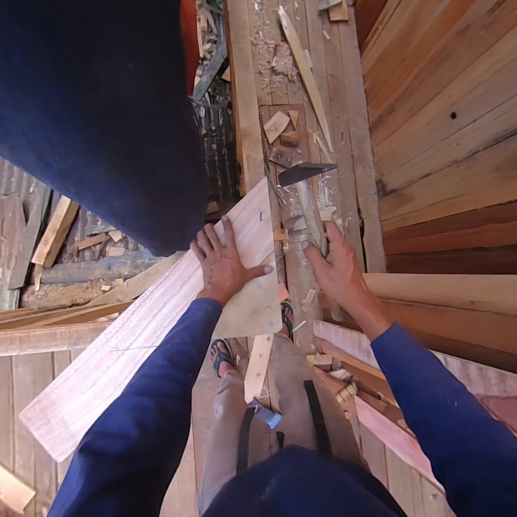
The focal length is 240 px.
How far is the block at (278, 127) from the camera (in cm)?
128.0
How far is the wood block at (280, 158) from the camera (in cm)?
127.8
